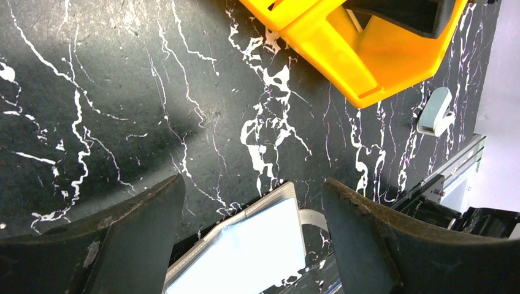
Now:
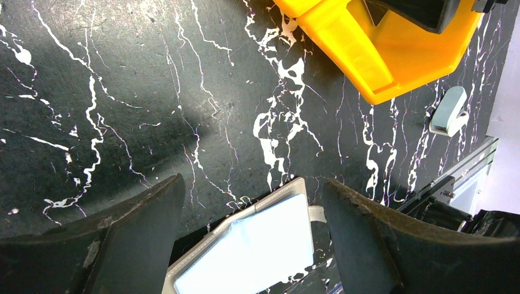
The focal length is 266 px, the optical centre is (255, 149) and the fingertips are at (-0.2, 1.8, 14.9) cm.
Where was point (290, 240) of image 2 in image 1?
[281, 244]
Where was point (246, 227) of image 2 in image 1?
[237, 232]
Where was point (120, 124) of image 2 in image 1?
[107, 136]
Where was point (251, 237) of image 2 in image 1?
[243, 242]
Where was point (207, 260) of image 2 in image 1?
[199, 267]
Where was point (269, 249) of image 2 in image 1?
[261, 253]
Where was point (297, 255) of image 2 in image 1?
[289, 258]
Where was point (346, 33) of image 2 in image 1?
[327, 43]
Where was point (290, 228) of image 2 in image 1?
[281, 231]
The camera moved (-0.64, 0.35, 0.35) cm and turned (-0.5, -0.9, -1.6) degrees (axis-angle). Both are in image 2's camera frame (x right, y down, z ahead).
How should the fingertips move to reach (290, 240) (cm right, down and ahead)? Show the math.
Match in image 1: (281, 244)
Lens distortion: small
With the camera's turn undone = (281, 244) rotated by (0.5, 0.9, 1.6) degrees = (283, 242)
Parallax in x = 283 - 290 = -7 px, too small to triangulate
Estimated depth ≈ 25.8 cm
Right of the camera = (x - centre x) × depth / focal length = (290 - 255) × 25.8 / 266 = 3.4 cm
Down from the camera = (y - centre y) × depth / focal length = (240 - 149) × 25.8 / 266 = 8.8 cm
Offset = (right, down, depth) - fingertips = (3.4, 8.8, 25.8) - (-0.2, 1.8, 14.9) = (3.6, 7.0, 10.9) cm
Between the fingers? no
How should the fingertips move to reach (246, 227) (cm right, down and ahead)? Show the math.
Match in image 1: (237, 232)
Lens distortion: small
With the camera's turn undone = (237, 232) rotated by (0.5, 0.9, 1.6) degrees = (239, 229)
Parallax in x = 239 - 246 = -7 px, too small to triangulate
Estimated depth ≈ 22.9 cm
Right of the camera = (x - centre x) × depth / focal length = (246 - 255) × 22.9 / 266 = -0.8 cm
Down from the camera = (y - centre y) × depth / focal length = (227 - 149) × 22.9 / 266 = 6.7 cm
Offset = (right, down, depth) - fingertips = (-0.8, 6.7, 22.9) - (-0.2, 1.8, 14.9) = (-0.6, 4.9, 8.0) cm
Between the fingers? no
